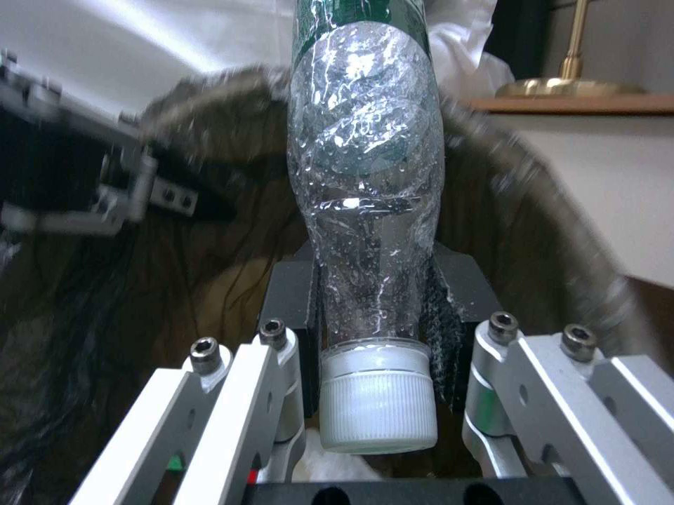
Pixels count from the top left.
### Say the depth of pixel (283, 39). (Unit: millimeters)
It's roughly 399 mm from the lens.

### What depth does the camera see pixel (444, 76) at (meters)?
0.536 m, roughly.

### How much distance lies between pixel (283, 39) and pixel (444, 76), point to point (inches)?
approx 10.6 in

